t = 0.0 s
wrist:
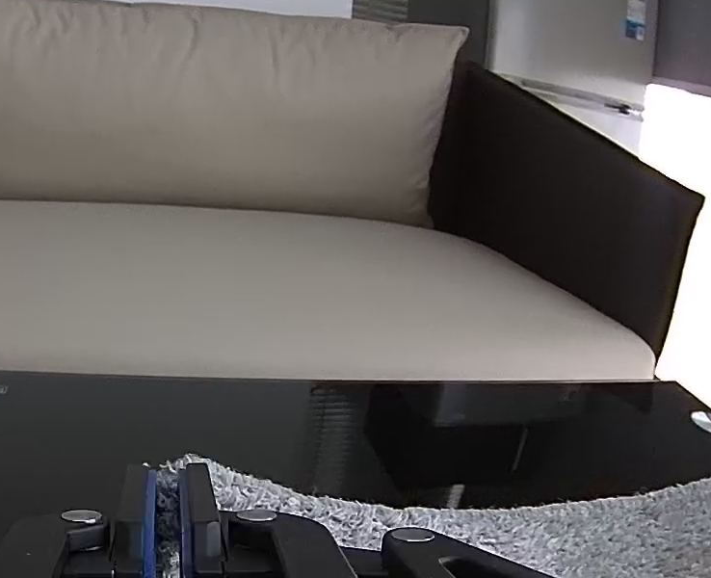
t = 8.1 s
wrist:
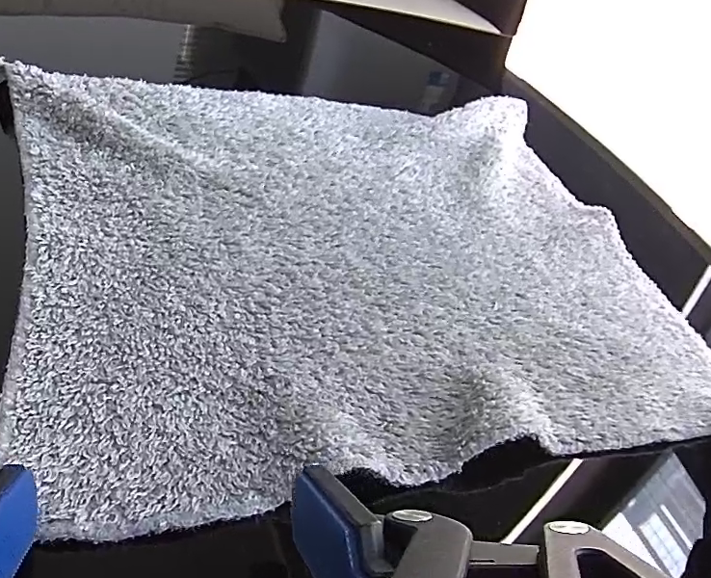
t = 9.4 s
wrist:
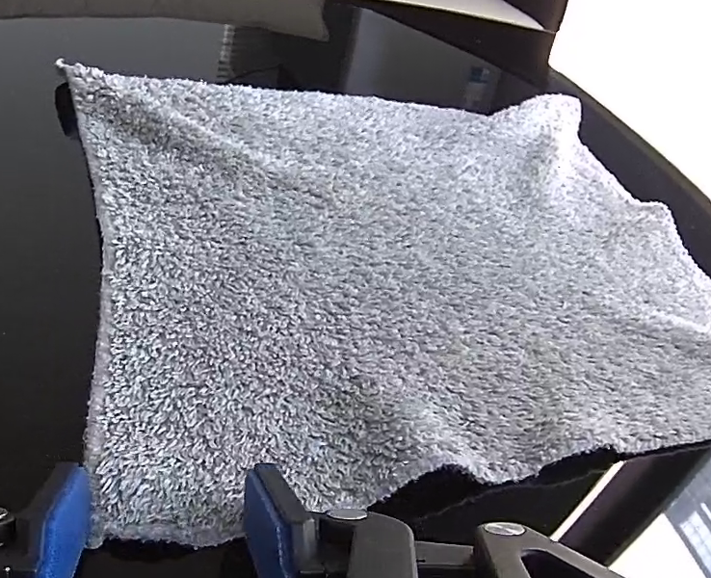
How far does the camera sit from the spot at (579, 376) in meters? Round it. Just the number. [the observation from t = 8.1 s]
0.3

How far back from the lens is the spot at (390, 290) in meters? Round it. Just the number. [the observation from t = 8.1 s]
0.3

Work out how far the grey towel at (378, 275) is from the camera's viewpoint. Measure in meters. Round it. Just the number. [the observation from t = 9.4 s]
0.3

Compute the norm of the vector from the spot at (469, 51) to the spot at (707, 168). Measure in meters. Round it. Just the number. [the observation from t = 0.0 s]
0.6

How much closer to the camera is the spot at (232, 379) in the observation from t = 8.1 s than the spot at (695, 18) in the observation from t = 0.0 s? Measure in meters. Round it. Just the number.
1.2

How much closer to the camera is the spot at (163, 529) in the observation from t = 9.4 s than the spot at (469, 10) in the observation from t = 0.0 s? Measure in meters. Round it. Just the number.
1.4

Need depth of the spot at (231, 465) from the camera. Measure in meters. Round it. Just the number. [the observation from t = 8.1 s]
0.2

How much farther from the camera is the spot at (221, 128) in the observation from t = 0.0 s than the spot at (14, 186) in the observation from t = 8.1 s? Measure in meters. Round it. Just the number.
0.9

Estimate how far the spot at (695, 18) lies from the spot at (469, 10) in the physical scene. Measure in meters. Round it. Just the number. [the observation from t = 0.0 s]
0.5

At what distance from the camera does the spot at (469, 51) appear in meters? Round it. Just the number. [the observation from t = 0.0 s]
1.6

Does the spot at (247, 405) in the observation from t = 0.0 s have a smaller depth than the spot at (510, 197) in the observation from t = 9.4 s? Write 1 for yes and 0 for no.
0

